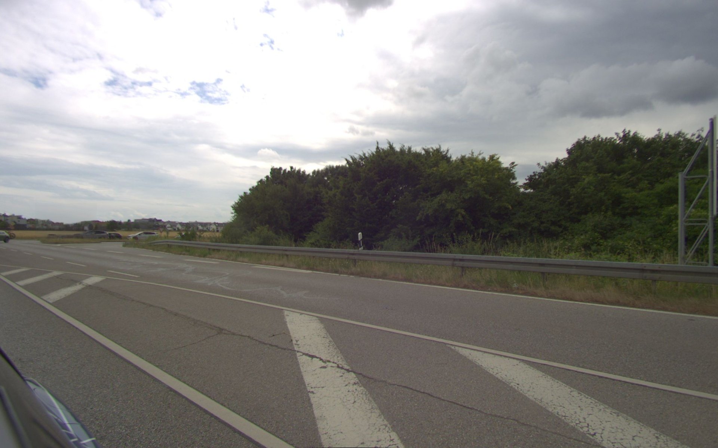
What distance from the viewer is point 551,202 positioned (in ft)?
58.5

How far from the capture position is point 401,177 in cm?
2073

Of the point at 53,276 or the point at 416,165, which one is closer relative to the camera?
the point at 53,276

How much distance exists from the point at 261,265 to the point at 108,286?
6.03m

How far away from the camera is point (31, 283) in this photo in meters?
10.9

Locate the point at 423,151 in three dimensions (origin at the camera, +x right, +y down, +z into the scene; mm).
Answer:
(4901, -4893, 26167)

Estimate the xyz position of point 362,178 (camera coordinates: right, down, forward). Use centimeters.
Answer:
(51, -240, 2070)

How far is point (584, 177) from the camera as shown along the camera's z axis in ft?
54.0

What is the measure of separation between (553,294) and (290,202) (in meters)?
26.9

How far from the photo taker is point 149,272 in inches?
532

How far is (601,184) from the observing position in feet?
56.6

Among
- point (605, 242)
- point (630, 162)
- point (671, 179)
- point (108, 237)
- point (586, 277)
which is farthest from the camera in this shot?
point (108, 237)

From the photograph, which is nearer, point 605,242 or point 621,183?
point 605,242

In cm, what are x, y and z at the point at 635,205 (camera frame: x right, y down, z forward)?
(1197, -70, 1583)

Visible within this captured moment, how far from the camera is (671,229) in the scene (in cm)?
1390

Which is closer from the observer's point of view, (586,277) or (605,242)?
(586,277)

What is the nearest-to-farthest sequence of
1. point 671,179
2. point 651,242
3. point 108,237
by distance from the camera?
point 651,242 → point 671,179 → point 108,237

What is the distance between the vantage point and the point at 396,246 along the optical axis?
16.5 m

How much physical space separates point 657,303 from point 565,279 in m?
3.04

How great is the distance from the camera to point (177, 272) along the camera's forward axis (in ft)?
43.3

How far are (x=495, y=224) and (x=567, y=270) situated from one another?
34.2ft

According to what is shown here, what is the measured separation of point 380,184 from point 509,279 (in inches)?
463

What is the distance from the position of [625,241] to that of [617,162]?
6.68m
